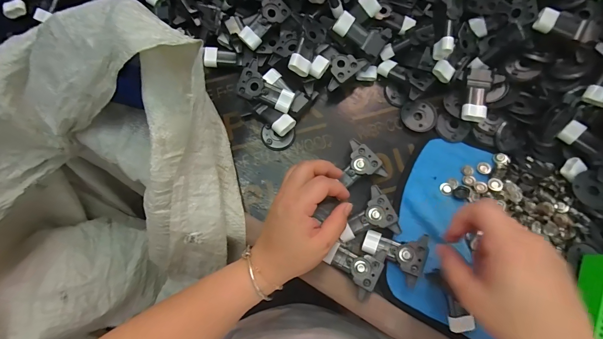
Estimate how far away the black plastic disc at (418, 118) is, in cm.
38.0
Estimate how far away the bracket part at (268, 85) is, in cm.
36.2
